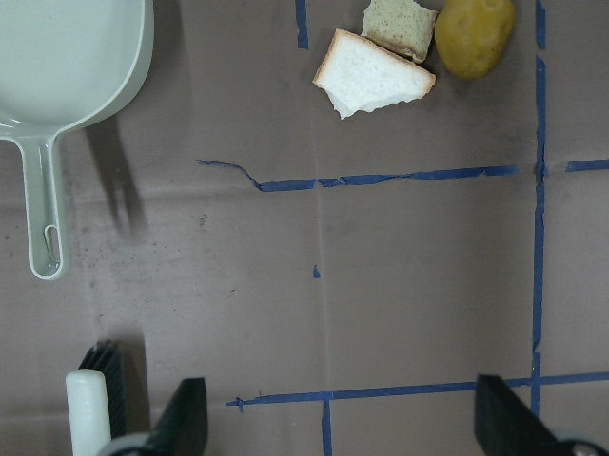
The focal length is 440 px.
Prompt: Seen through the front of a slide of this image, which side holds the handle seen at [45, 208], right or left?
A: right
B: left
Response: B

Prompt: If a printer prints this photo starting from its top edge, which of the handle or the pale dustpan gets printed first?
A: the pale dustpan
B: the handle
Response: A

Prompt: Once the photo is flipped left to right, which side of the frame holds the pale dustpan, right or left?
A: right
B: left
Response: A

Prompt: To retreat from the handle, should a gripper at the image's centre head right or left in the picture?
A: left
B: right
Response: B

